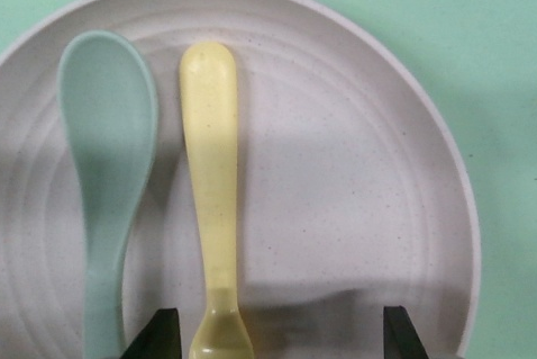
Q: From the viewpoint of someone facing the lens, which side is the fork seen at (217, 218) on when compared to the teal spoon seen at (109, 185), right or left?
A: Left.
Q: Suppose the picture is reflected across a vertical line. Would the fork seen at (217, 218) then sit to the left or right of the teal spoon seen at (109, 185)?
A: Left.
